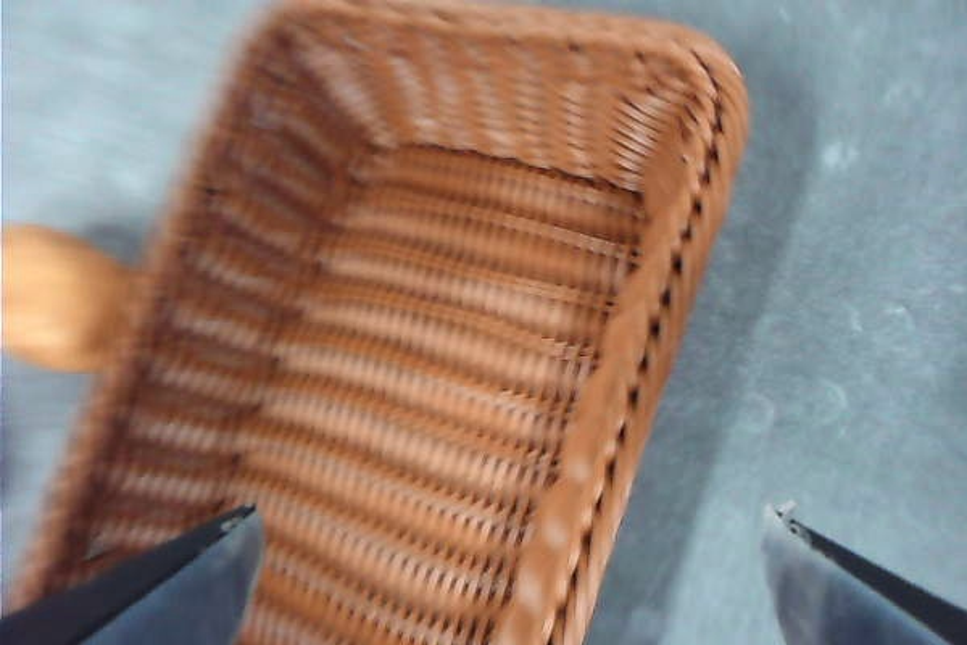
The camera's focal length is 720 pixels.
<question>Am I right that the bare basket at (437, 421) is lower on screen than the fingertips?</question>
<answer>No.</answer>
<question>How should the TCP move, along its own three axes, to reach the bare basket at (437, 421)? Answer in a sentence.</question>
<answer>Move the gripper 3.4 cm left, 4.0 cm down and 13.7 cm forward.</answer>
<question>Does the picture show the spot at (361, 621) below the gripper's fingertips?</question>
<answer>Yes.</answer>
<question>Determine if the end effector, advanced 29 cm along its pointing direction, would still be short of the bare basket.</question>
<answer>no</answer>
